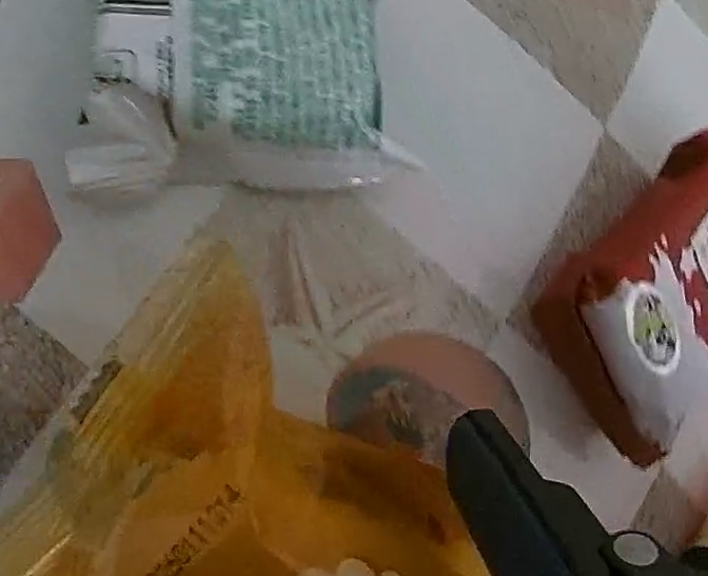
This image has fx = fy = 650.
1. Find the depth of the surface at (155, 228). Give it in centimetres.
12.3 cm
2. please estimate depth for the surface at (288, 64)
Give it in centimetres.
10.6 cm
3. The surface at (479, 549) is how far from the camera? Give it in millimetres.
100 mm
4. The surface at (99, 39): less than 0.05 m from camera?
No
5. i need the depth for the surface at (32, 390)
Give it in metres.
0.112 m
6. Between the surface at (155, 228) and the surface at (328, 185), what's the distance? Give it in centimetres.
3.5 cm
